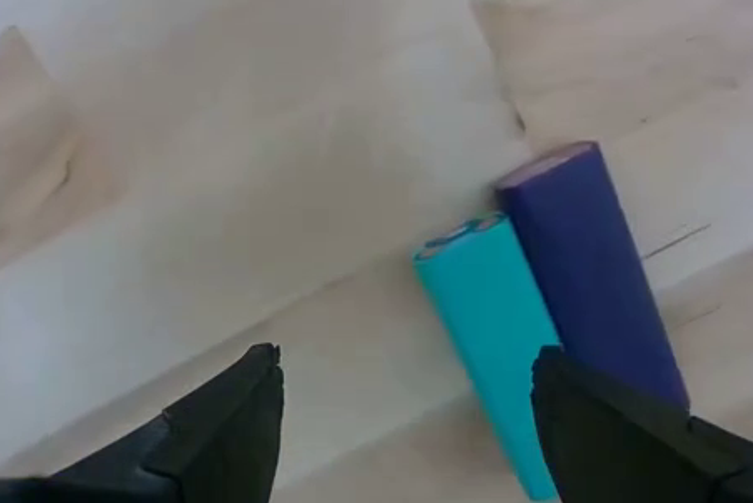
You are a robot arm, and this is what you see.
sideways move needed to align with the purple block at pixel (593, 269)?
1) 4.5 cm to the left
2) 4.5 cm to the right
2) 4.5 cm to the right
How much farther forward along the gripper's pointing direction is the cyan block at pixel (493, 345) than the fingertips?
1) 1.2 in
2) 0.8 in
2) 0.8 in
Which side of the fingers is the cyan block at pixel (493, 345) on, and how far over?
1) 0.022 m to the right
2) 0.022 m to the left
1) 0.022 m to the right
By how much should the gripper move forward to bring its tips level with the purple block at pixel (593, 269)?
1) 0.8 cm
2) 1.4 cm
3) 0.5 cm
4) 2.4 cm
4) 2.4 cm
